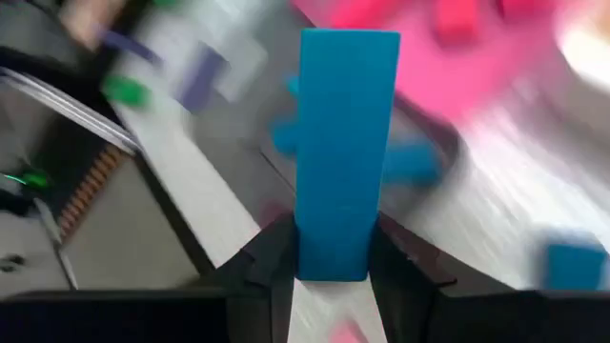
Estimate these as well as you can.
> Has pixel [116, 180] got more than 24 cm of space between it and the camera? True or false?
true
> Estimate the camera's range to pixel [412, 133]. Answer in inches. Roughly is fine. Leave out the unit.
10
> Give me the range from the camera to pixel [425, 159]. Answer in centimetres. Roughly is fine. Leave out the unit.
22
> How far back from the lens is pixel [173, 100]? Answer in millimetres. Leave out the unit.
402
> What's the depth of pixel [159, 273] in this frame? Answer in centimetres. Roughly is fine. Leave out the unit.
40
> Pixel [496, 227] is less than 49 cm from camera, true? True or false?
true
